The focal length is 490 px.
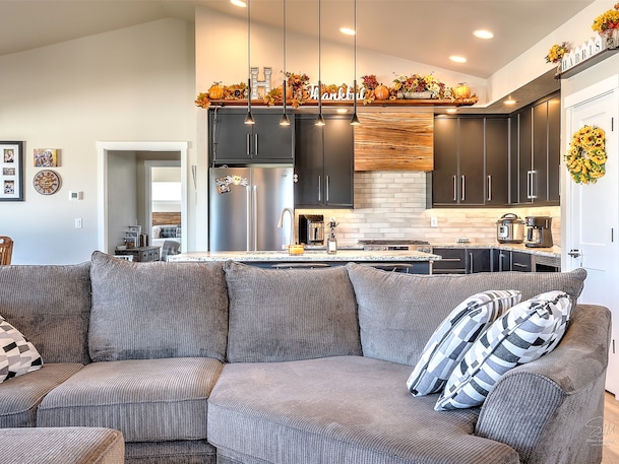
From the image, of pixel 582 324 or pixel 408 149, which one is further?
pixel 408 149

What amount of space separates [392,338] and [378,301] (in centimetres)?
19

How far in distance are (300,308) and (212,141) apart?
3.44 meters

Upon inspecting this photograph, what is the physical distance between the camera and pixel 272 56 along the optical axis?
5.58 metres

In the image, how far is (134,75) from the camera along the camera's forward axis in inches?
236

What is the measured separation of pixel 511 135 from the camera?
5.64 metres

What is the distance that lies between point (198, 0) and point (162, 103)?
4.33 ft

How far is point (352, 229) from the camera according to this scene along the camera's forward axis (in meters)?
5.99

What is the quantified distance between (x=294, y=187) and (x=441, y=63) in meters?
2.11

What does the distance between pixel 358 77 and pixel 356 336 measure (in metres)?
3.96

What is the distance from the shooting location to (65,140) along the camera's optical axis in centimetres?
592

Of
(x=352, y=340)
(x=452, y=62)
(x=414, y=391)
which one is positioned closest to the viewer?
(x=414, y=391)

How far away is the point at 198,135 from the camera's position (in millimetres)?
5340

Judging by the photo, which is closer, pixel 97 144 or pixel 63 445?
pixel 63 445

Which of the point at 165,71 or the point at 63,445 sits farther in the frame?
the point at 165,71

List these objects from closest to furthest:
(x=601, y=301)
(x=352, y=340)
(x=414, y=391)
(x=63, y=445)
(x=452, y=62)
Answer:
(x=63, y=445) < (x=414, y=391) < (x=352, y=340) < (x=601, y=301) < (x=452, y=62)

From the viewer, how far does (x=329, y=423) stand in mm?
1498

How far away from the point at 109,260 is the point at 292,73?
367cm

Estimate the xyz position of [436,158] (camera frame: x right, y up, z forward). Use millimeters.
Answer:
(1467, 845, 5708)

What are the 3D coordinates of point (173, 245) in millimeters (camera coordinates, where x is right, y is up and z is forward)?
(-2068, -201, 7486)

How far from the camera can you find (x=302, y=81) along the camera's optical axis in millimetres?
5219

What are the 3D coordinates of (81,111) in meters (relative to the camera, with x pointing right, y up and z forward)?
(-2.75, 1.46, 5.94)

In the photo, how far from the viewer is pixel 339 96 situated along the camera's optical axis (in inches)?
208
